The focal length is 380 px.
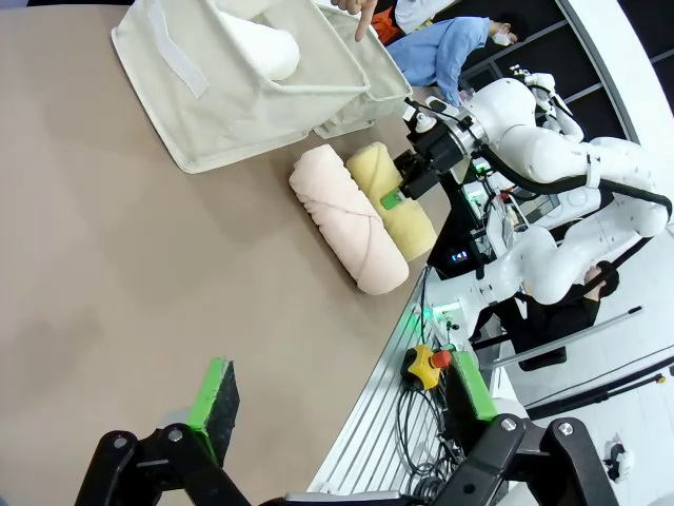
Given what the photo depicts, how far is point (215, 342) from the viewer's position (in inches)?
12.83

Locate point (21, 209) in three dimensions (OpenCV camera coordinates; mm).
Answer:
(-240, -38, 219)

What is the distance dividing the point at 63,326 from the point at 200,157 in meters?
0.216

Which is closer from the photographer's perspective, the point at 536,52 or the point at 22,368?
the point at 22,368

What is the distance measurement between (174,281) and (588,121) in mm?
4486

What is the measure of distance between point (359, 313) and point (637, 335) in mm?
2712

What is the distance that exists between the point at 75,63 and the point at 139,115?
0.097 meters

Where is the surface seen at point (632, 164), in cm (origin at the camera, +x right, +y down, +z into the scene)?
(49.7, -15.8, 49.1)

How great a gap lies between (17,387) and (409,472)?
2.384 feet

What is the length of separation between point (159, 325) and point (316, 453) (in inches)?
8.16

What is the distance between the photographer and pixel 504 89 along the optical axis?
0.572 metres

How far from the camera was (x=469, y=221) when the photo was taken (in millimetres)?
1951

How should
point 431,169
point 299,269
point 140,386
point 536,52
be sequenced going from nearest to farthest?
point 140,386
point 299,269
point 431,169
point 536,52

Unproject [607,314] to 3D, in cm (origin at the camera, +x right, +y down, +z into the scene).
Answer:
(215.0, 44.3, 248.3)

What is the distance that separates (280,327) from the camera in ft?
1.304

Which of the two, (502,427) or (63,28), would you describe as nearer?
(502,427)

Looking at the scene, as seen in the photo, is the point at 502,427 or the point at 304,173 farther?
the point at 304,173

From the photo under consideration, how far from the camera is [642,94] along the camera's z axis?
2.715 m

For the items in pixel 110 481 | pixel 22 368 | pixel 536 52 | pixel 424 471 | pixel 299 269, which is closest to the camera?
pixel 110 481

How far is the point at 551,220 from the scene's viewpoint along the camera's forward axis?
3.041 m

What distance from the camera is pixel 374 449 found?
0.651 meters

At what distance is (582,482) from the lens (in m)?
0.067

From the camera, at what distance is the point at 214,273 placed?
1.163ft
